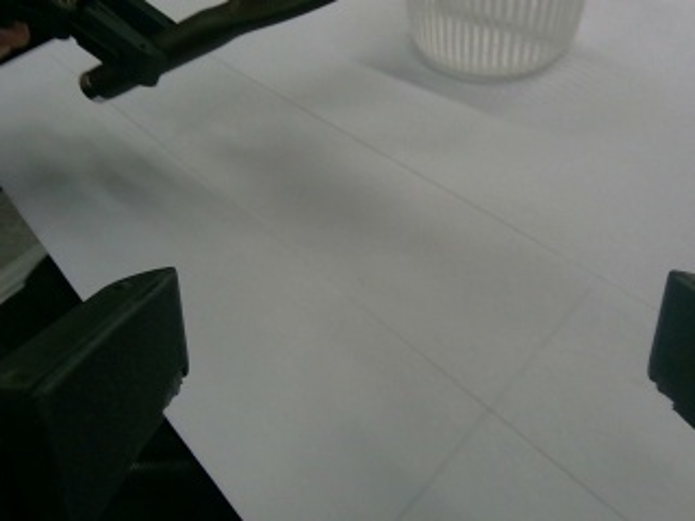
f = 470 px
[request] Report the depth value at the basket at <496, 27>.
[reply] 303 mm
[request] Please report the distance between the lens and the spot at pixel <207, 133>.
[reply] 368 mm
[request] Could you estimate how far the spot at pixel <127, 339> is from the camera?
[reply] 72 mm
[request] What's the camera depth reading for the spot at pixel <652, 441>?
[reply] 191 mm
